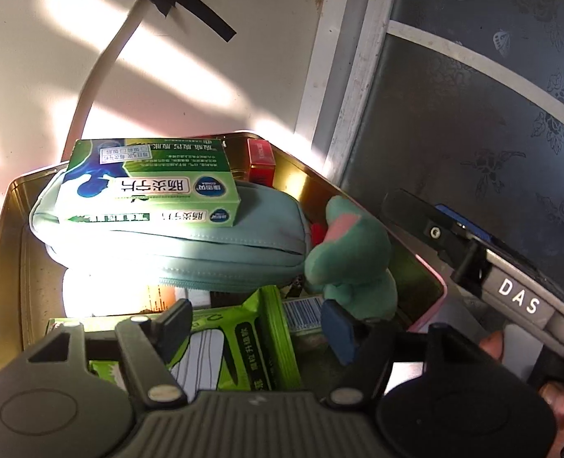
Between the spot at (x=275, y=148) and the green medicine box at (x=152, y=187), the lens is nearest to the green medicine box at (x=152, y=187).
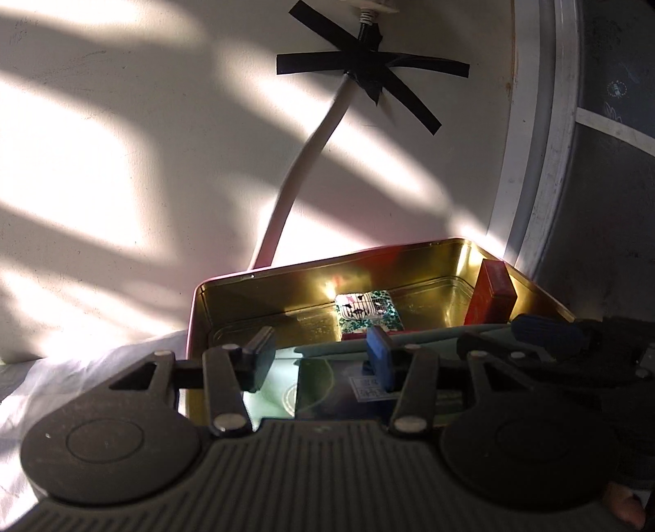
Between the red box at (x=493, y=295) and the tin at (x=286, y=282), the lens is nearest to the red box.
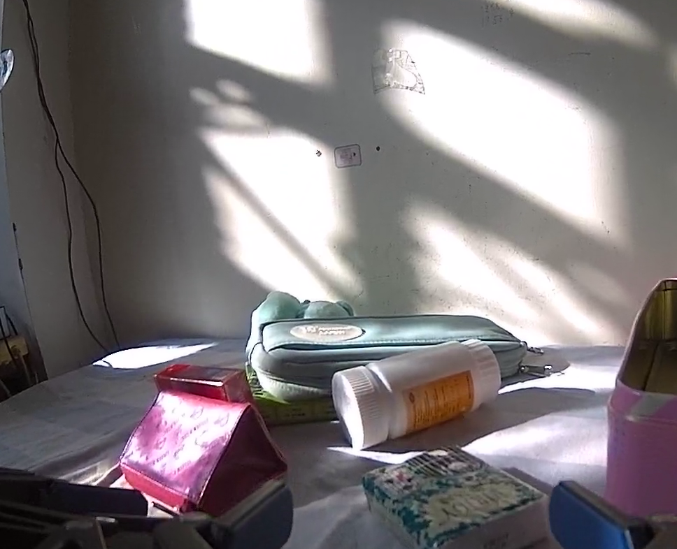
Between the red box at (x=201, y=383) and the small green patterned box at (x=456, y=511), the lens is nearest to the small green patterned box.
